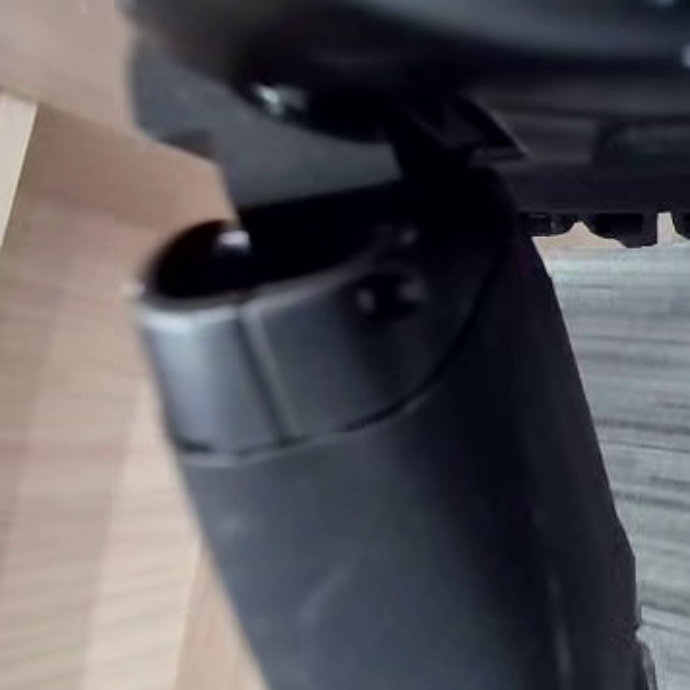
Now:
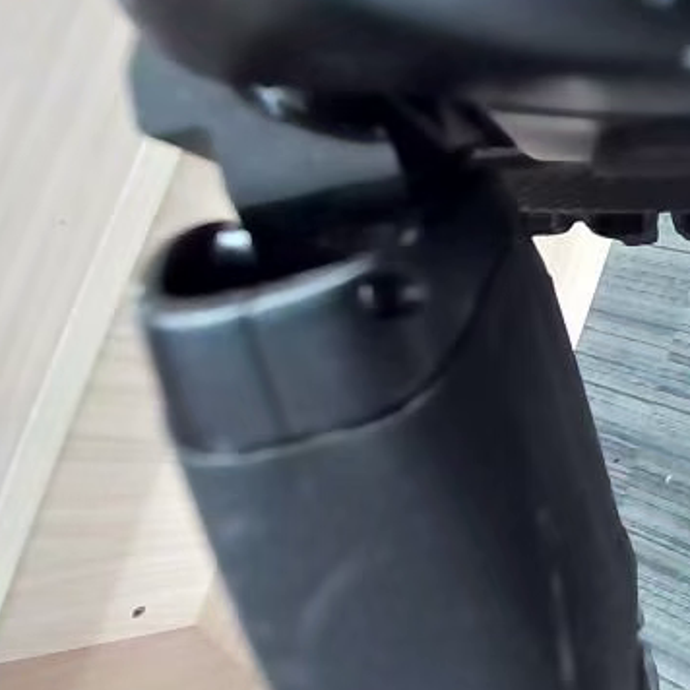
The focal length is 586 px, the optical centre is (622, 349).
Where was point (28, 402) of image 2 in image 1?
out of view
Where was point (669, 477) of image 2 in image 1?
hidden
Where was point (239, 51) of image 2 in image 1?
on the gripper
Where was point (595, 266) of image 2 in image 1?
hidden
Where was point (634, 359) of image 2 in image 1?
hidden
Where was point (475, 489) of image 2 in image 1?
on the gripper
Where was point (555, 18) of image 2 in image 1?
on the gripper
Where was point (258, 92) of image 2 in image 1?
on the gripper
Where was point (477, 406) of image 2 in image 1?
on the gripper
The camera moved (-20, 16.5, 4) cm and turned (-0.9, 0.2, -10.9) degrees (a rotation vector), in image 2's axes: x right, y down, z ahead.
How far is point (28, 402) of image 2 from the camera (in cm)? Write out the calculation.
Match in image 1: out of view, so can't triangulate
Depth by eye ≈ 30.1 cm
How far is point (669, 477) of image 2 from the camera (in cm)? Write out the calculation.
Match in image 1: hidden, so can't triangulate
Depth by eye ≈ 64.3 cm
